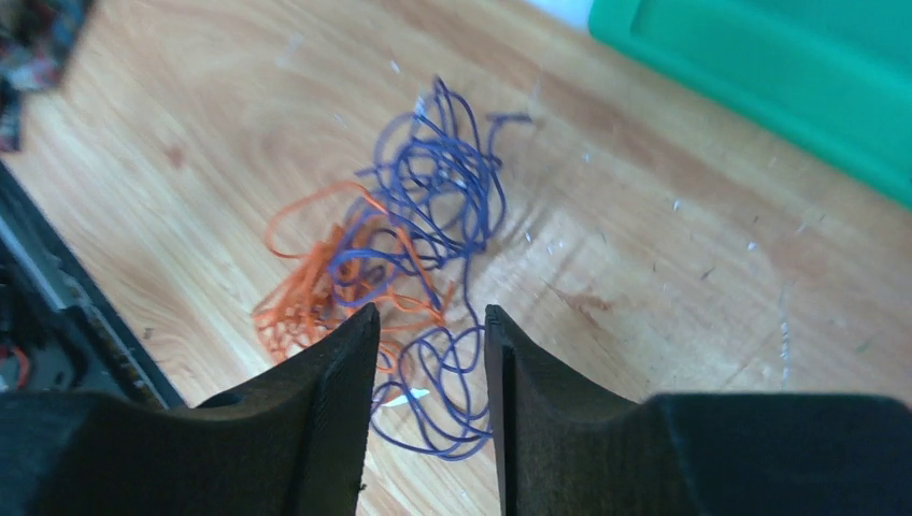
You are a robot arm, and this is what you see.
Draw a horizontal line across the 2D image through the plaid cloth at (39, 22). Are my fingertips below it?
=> yes
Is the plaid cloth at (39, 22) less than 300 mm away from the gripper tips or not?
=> no
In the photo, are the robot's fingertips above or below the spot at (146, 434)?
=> above
